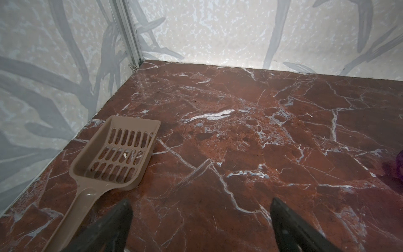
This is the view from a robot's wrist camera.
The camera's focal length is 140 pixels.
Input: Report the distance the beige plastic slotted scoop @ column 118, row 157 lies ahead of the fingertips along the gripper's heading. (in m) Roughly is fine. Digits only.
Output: 0.10
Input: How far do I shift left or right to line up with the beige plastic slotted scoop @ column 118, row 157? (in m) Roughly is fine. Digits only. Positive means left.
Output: 0.12
